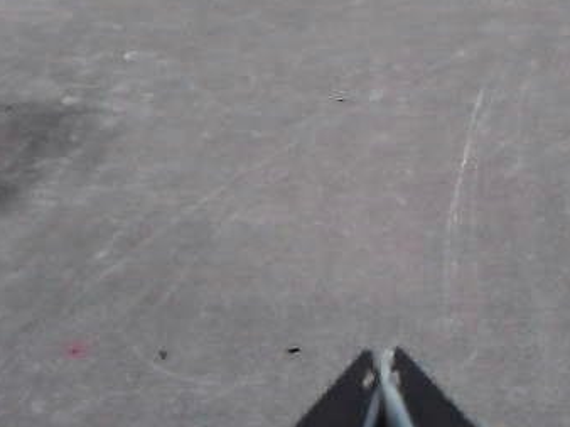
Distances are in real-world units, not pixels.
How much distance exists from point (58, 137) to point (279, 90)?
14.4cm

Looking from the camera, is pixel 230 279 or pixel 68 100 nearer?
pixel 230 279

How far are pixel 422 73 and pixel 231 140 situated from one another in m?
0.153

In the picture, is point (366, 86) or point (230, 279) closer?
point (230, 279)

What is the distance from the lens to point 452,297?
324mm

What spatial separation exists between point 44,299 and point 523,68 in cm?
35.3

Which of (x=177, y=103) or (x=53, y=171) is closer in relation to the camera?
(x=53, y=171)

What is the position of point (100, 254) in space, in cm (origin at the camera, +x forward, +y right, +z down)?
(38.0, -8.8, 2.0)

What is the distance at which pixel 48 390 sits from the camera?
1.001 feet

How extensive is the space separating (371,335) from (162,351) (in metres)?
0.085

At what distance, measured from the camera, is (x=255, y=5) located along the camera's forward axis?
2.265ft

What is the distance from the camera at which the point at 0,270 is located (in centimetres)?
37.8

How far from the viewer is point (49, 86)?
0.568 metres

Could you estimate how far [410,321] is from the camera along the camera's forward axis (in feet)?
1.031

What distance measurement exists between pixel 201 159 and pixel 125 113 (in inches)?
3.56

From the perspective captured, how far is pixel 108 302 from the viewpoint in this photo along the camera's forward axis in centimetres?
34.7

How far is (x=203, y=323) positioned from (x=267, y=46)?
32.8 cm

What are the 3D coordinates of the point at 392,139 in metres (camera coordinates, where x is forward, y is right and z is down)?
(0.454, 0.064, -0.045)

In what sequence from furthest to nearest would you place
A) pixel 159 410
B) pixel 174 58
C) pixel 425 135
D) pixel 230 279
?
pixel 174 58
pixel 425 135
pixel 230 279
pixel 159 410

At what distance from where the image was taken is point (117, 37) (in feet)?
2.119

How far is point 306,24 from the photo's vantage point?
2.100ft

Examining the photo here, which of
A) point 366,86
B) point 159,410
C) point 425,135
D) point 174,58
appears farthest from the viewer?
point 174,58

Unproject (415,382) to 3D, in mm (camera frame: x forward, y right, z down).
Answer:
(111, 19, 25)
